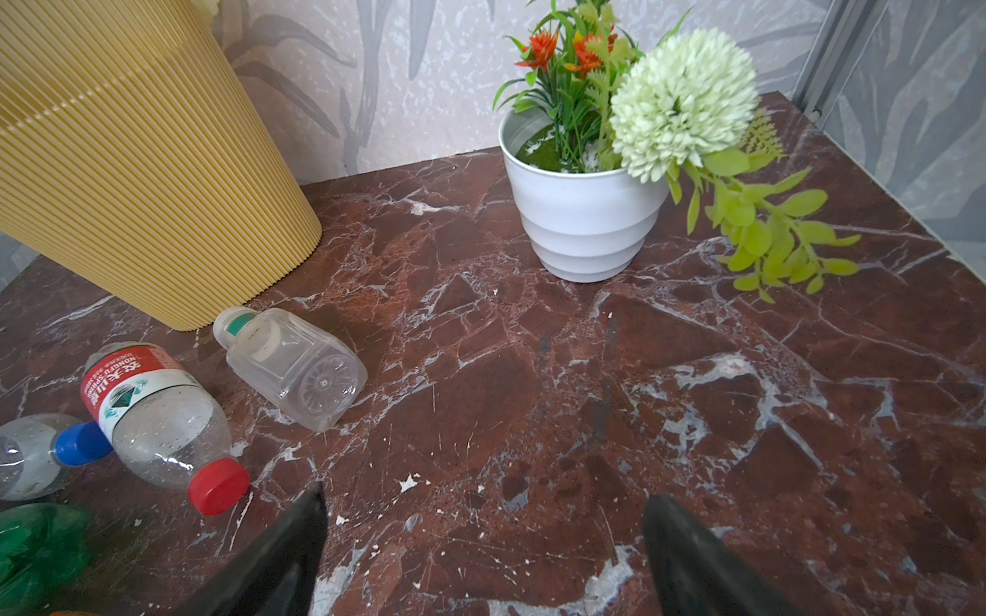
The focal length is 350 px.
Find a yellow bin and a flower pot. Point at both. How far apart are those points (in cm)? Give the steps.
Yellow bin: pixel (149, 189), depth ~ 28.1 cm
Flower pot: pixel (587, 214), depth ~ 22.9 cm
Gap across the image ~ 34.0 cm
Depth gap = 28.1 - 22.9 = 5.2 cm
Distance = sqrt(gap across the image**2 + depth gap**2) = sqrt(34.0**2 + 5.2**2) = 34.4 cm
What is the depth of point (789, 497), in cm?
19.4
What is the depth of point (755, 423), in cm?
21.8
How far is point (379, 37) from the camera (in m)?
0.406
